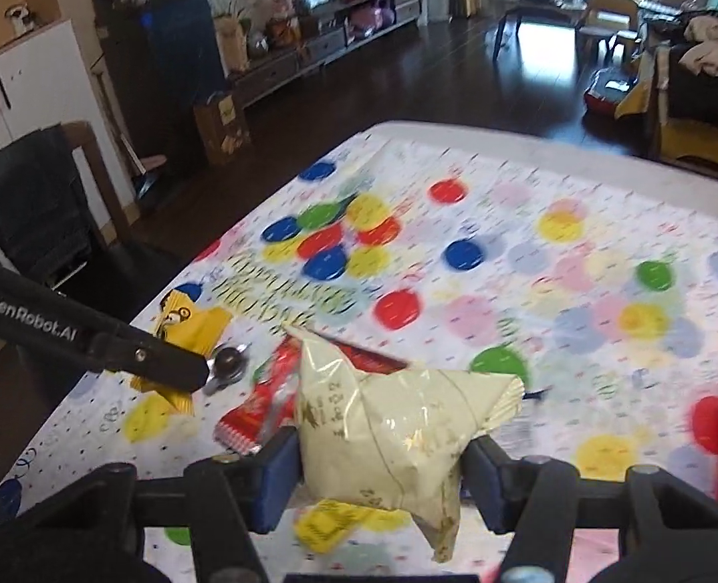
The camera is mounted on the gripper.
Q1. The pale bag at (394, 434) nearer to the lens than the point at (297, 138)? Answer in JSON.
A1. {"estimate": true}

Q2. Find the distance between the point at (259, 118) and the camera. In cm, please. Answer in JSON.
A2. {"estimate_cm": 265.4}

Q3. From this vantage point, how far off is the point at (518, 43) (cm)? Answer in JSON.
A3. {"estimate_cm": 339.7}

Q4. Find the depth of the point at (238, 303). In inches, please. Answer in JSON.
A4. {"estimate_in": 17.0}

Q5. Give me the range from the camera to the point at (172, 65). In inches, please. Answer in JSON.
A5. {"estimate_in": 78.4}

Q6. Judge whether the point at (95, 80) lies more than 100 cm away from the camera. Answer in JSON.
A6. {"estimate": true}

